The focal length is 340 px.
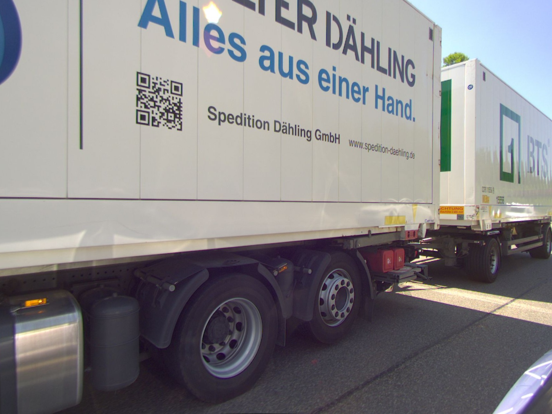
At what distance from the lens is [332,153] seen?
3.40m

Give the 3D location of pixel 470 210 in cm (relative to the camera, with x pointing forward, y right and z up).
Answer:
(633, 349, -6)

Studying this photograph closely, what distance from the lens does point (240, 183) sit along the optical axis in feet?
8.75

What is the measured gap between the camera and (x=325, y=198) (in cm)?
334

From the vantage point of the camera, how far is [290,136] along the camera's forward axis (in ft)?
9.99

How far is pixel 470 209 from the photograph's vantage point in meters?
6.35

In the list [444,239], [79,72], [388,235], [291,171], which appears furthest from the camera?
[444,239]

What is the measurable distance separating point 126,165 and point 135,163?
2.6 inches

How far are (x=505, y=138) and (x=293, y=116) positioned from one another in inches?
246

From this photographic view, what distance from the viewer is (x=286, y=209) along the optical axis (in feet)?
9.79

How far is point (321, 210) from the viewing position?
130 inches

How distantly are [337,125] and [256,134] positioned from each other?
3.52 ft

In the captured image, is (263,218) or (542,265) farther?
(542,265)

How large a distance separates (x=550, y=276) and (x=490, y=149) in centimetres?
325

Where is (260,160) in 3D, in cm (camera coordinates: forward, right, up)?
(280, -12, 37)

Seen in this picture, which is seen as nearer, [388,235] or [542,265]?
[388,235]

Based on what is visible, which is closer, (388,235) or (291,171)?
(291,171)

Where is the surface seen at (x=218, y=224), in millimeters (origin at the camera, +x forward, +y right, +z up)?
(2531, -431, -122)

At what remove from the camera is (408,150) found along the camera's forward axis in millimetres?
4457

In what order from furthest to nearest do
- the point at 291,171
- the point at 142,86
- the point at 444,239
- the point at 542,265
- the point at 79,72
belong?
the point at 542,265 > the point at 444,239 > the point at 291,171 > the point at 142,86 > the point at 79,72

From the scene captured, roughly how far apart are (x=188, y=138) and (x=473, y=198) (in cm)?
574

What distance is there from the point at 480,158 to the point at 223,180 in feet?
18.3

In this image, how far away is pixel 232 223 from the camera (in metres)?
2.62
